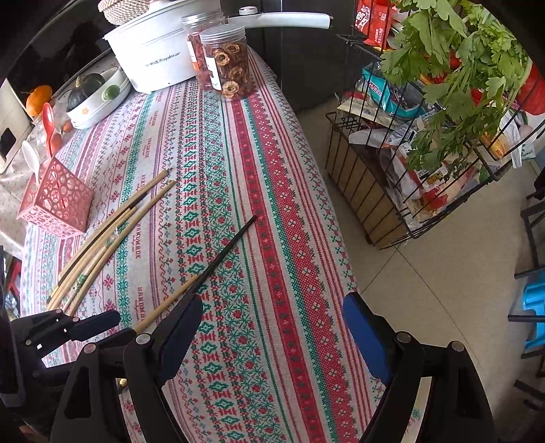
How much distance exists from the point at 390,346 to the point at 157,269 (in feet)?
0.643

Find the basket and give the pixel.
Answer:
(56, 204)

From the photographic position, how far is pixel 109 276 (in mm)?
178

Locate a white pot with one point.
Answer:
[153,55]

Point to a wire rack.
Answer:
(374, 190)

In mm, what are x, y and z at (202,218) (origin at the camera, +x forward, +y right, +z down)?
(195, -69, -21)

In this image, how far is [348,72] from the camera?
0.572 metres

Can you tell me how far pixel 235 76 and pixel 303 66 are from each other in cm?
37.6

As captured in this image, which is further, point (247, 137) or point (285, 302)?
point (247, 137)

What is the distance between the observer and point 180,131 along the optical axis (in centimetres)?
24.0

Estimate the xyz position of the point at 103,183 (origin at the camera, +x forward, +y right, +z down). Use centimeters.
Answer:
(22.1, -24.7, -8.1)

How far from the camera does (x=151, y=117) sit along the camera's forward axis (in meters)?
0.257

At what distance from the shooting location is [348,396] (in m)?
0.130

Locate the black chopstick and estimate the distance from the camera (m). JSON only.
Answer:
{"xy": [231, 245], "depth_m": 0.183}

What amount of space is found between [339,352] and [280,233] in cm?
11.2

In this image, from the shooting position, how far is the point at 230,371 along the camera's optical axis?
0.473ft

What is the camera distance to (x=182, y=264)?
0.181 m

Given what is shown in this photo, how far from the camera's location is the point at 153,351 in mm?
63

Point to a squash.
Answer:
(89,83)

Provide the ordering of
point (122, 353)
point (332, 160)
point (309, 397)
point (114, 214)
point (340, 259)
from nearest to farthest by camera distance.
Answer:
point (122, 353) → point (309, 397) → point (340, 259) → point (114, 214) → point (332, 160)

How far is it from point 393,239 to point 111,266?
1.463 feet

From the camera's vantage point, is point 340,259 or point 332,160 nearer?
point 340,259
